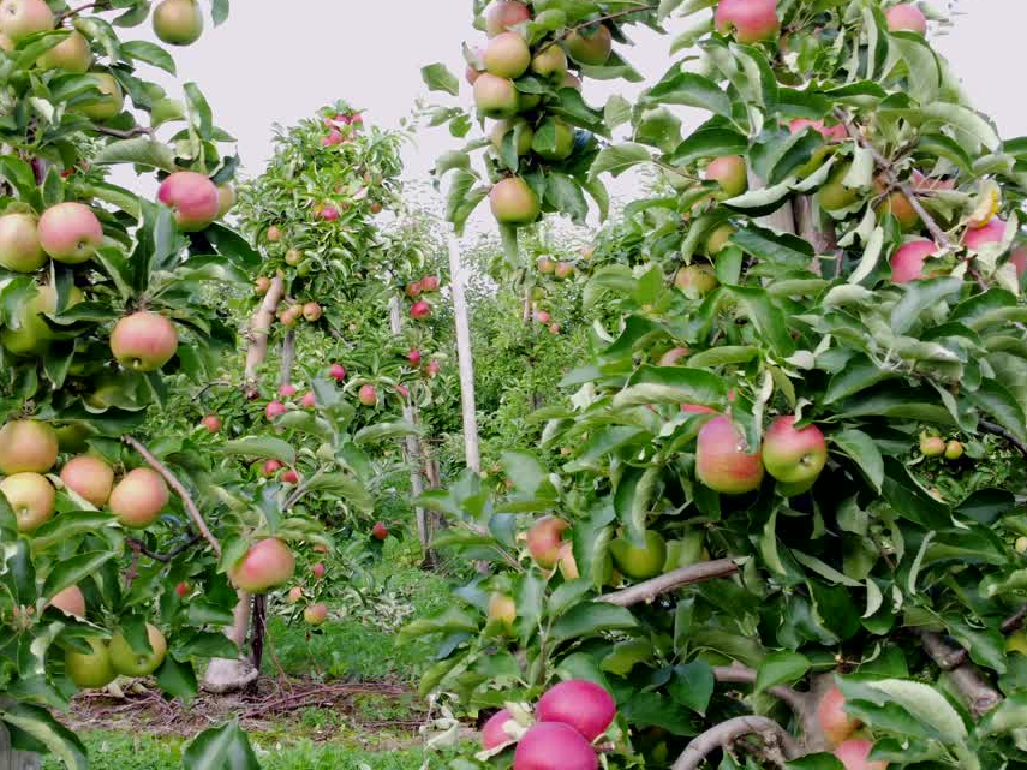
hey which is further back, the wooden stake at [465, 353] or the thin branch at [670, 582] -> The farther one is the wooden stake.
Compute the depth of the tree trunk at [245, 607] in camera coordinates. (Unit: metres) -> 3.351 metres.
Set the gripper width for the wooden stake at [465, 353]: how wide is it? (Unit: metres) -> 0.049 metres or so.
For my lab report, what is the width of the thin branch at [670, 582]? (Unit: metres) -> 0.017 metres wide.
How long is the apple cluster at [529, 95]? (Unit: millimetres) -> I make the apple cluster at [529, 95] about 250 millimetres.
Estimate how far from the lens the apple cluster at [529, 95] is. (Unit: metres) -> Estimated at 1.326 metres.
